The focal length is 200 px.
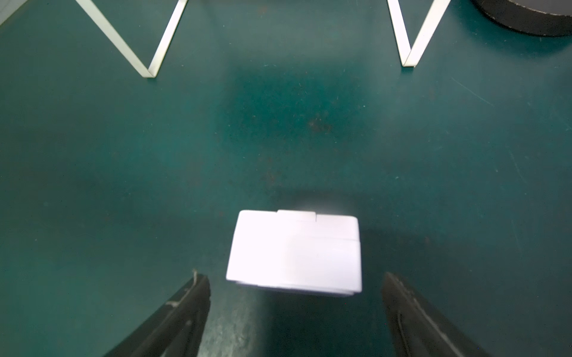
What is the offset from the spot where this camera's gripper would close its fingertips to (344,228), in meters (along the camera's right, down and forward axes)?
(0.021, -0.028, 0.000)

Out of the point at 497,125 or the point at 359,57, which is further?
the point at 359,57

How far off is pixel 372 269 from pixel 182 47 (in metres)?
0.317

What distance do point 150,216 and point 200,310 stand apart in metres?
0.122

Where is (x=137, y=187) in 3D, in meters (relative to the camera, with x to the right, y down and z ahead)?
(-0.139, 0.010, 0.184)

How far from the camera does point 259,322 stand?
0.441 feet

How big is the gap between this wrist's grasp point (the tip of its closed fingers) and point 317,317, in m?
0.055

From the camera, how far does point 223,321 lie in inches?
5.37

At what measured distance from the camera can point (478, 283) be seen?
0.133m

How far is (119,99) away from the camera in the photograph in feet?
0.760

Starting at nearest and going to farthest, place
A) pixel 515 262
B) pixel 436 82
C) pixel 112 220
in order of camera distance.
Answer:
pixel 515 262 → pixel 112 220 → pixel 436 82

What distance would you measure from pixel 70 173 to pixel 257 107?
0.192m

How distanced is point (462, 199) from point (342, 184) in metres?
0.091

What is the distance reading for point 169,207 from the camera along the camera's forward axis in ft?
0.567

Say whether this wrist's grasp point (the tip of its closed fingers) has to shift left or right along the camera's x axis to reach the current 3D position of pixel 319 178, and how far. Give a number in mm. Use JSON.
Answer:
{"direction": "right", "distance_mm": 21}

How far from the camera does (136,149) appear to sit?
201 mm

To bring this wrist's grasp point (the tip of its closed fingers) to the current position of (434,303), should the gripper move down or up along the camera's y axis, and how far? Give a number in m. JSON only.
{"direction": "down", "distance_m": 0.027}

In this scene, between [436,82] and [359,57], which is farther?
[359,57]

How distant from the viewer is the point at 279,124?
0.198 metres

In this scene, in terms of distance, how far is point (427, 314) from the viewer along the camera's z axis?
6.3cm

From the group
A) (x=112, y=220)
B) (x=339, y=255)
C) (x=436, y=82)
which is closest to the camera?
(x=339, y=255)

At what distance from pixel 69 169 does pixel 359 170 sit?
0.917 feet

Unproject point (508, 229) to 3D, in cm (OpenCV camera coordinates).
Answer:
(15.8, 3.6, 14.4)

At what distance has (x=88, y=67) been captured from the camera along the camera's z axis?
260mm

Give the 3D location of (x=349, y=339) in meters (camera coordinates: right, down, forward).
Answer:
(0.039, 0.097, 0.127)

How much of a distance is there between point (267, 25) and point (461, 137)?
0.253 metres

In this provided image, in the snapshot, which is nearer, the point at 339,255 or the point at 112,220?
the point at 339,255
